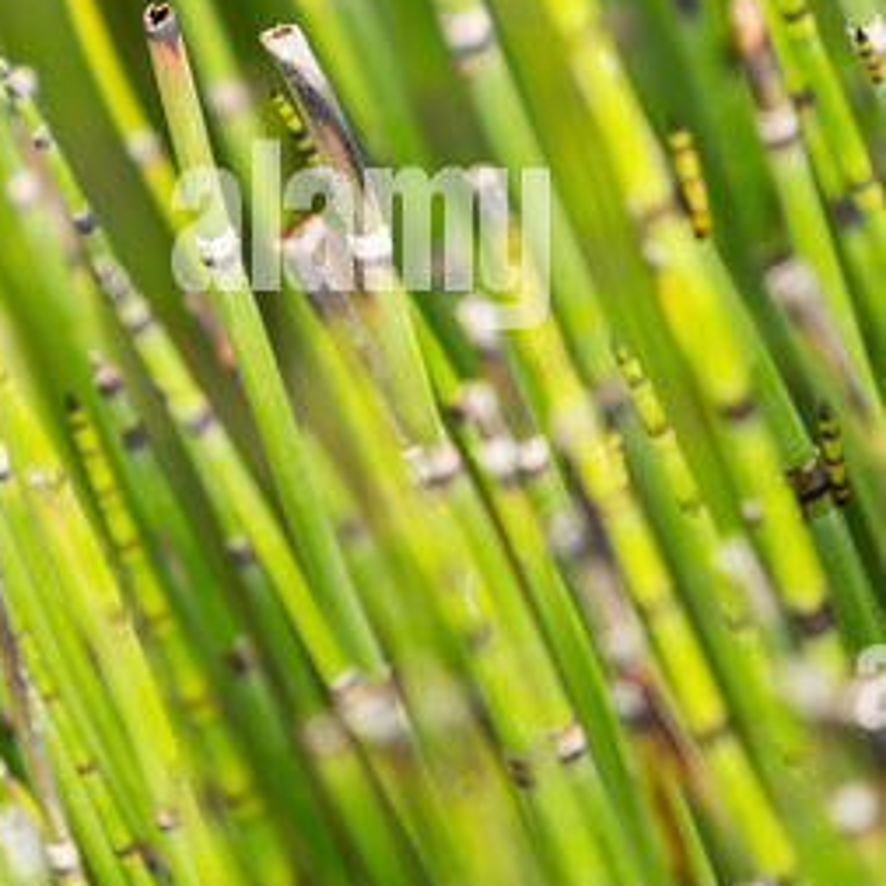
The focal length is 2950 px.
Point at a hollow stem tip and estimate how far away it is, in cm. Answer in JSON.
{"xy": [313, 99], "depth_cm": 49.6}
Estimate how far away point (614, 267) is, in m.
0.642
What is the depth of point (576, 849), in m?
0.549
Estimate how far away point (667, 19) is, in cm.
66.5
